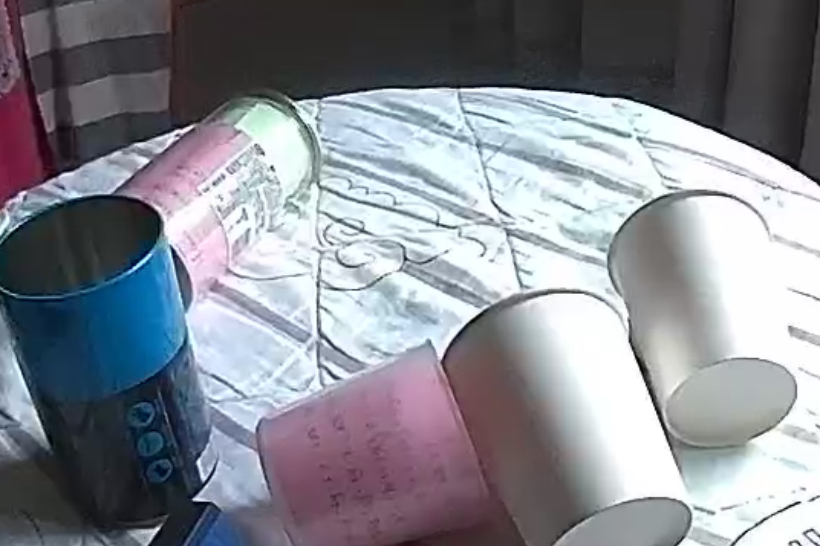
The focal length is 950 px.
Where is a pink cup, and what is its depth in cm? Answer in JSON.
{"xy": [374, 471], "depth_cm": 29.2}
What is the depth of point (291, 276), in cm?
45.3
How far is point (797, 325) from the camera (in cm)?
41.9
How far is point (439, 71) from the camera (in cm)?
169.1
